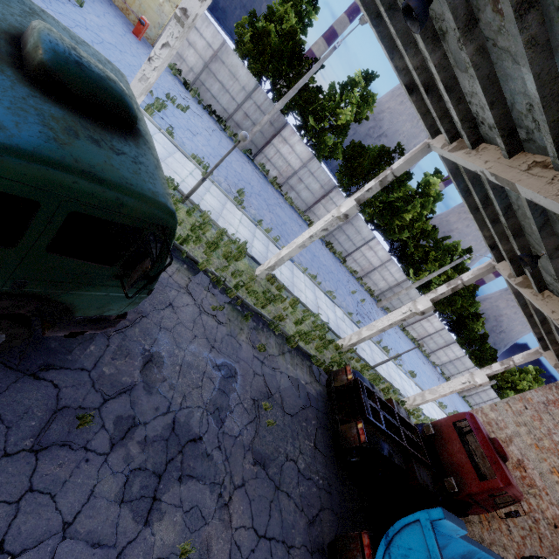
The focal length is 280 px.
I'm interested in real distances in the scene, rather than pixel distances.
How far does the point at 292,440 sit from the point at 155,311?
17.2ft

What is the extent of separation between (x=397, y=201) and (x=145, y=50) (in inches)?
911

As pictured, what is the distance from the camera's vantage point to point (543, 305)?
9172mm

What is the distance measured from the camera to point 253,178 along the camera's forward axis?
19.2m

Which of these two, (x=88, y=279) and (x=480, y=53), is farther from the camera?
(x=480, y=53)

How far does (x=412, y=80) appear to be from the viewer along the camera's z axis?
7.82m

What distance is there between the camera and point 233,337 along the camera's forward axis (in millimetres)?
8492

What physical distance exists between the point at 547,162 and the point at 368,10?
5638 mm

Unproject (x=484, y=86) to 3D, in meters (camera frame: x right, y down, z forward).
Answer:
(3.79, -3.58, 5.17)

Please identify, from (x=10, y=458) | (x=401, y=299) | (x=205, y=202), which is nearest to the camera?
(x=10, y=458)

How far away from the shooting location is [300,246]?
35.2 ft

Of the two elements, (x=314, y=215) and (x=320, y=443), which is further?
(x=314, y=215)

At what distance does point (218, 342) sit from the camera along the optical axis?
7883 mm

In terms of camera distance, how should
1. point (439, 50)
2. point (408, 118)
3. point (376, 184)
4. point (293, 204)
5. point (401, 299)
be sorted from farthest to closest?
1. point (408, 118)
2. point (401, 299)
3. point (293, 204)
4. point (376, 184)
5. point (439, 50)

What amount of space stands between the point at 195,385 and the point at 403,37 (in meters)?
9.43

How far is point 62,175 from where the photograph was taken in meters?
2.22

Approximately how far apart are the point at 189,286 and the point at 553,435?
17122 millimetres

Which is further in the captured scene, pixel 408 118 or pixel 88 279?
pixel 408 118

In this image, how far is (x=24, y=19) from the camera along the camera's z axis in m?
2.84

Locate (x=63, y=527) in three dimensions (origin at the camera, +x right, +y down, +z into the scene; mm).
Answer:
(-2881, 3311, 3725)

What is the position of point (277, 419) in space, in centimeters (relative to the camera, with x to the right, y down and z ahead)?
(-6, 397, 791)

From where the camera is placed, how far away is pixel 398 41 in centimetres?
659

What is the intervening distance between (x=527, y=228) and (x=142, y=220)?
9761 mm
